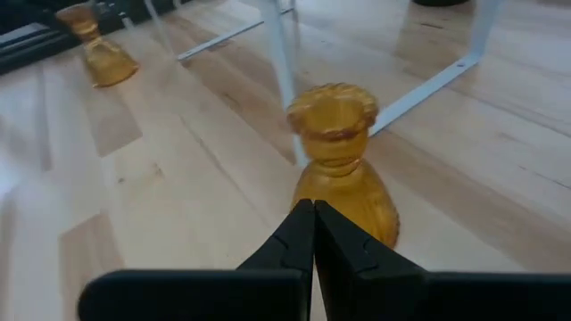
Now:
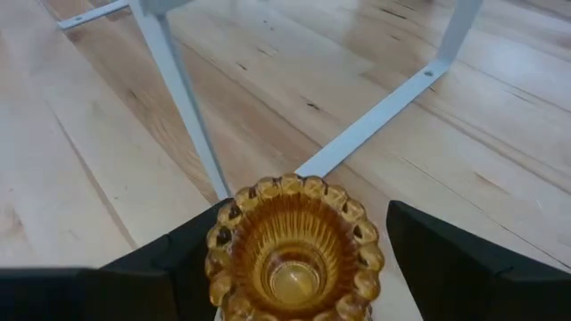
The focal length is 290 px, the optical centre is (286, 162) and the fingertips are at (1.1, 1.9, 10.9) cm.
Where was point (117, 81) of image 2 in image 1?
[217, 89]
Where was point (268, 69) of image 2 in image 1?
[325, 72]
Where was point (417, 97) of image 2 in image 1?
[449, 82]
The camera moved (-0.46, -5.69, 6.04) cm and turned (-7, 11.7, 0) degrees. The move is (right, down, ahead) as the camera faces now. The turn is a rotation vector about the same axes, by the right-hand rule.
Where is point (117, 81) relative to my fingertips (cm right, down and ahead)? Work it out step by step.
In image 1: (217, 89)
Lens distortion: small
With the camera's turn undone = (217, 89) rotated by (7, -11.7, 0) degrees = (146, 43)
Parallax in y = 43 - 81 = -38 px
Pixels from centre = 43 - 162 = -119 px
Depth = (focal length × move down - pixels from centre × move ahead) / parallax = (290 × (-5.69) - (-119) × 6.04) / (-38) = (-1650.1 - (-718.76)) / (-38) = -931.34 / (-38) = 24.5 cm
Right of the camera ≈ -14.5 cm
Down from the camera ≈ -6.9 cm
Offset = (right, down, depth) - fingertips = (-14.5, -6.9, 24.5) - (1.1, 1.9, 10.9) = (-15.6, -8.8, 13.6) cm
Between the fingers? no
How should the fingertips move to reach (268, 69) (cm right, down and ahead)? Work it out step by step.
In image 1: (325, 72)
Lens distortion: small
With the camera's turn undone = (325, 72) rotated by (7, -11.7, 0) degrees = (266, 32)
Parallax in y = 32 - 69 = -37 px
Pixels from centre = 32 - 162 = -130 px
Depth = (focal length × move down - pixels from centre × move ahead) / parallax = (290 × (-5.69) - (-130) × 6.04) / (-37) = (-1650.1 - (-785.2)) / (-37) = -864.9 / (-37) = 23.4 cm
Right of the camera = (x - centre x) × depth / focal length = (268 - 286) × 23.4 / 290 = -1.5 cm
Down from the camera = (y - centre y) × depth / focal length = (69 - 162) × 23.4 / 290 = -7.5 cm
Offset = (right, down, depth) - fingertips = (-1.5, -7.5, 23.4) - (1.1, 1.9, 10.9) = (-2.6, -9.4, 12.5) cm
Between the fingers? no
